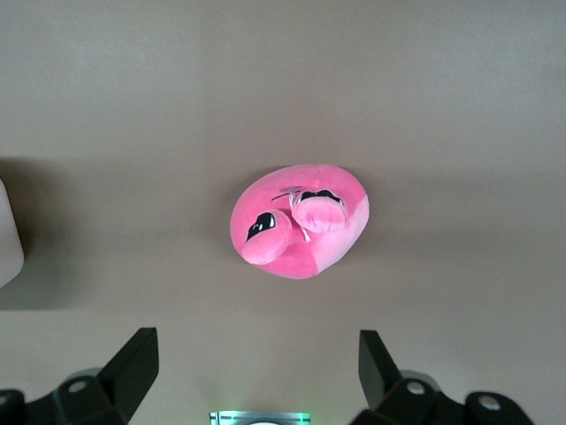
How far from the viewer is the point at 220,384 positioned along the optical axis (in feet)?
2.083

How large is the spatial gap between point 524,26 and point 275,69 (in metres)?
0.332

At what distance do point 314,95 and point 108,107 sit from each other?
11.58 inches

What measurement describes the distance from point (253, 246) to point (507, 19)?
0.443 meters

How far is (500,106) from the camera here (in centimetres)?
47.6

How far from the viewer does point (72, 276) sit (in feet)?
1.872

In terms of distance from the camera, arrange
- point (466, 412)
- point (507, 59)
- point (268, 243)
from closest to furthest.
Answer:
point (466, 412)
point (268, 243)
point (507, 59)

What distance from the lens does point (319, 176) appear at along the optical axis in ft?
1.346

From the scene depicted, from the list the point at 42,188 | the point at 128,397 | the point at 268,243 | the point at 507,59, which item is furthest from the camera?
the point at 42,188

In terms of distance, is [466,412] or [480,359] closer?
[466,412]

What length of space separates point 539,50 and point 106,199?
2.141 ft

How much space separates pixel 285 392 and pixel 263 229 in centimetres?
43.5

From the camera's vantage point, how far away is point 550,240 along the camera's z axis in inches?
21.09

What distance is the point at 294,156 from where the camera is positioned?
0.503 meters

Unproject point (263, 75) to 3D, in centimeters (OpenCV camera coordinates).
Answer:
(-3.0, -19.0, 47.0)

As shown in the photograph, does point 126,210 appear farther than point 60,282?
No

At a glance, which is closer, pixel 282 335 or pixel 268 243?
pixel 268 243

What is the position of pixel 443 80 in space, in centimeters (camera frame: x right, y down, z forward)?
(21.7, -18.4, 46.7)

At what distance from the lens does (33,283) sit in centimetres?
57.6

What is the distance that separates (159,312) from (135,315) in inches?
1.73

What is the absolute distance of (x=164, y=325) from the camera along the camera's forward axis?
0.597 meters

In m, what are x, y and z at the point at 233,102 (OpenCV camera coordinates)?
(-0.073, -0.157, 0.481)

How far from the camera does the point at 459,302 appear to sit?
1.875 ft
